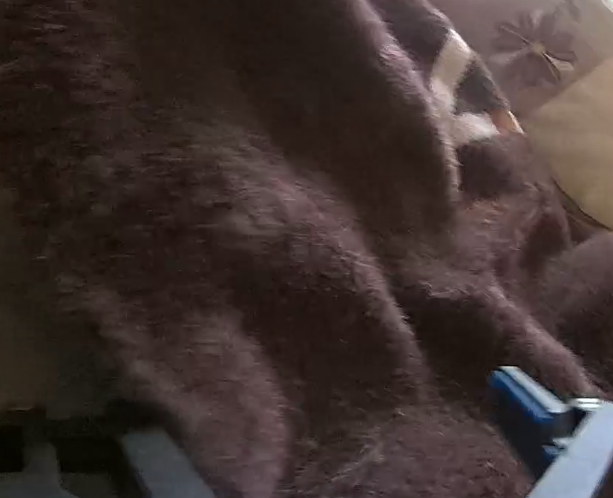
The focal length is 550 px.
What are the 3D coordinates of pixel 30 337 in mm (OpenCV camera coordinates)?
(-70, 22, 127)

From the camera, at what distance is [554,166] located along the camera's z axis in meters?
0.62

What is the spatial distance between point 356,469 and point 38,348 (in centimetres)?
9.9

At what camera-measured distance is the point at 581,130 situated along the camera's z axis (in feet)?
1.95

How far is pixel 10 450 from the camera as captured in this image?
0.08 meters

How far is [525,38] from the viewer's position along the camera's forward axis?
595 millimetres

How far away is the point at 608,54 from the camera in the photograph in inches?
23.31

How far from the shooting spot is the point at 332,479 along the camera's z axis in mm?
154

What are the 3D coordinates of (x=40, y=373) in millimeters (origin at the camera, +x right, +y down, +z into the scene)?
(-66, 30, 122)

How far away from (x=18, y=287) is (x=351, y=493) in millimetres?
111

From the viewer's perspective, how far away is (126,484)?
7.5 centimetres

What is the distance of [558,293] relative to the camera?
0.34 m

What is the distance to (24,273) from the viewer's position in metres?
0.14

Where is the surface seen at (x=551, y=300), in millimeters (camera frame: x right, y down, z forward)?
(160, 35, 338)
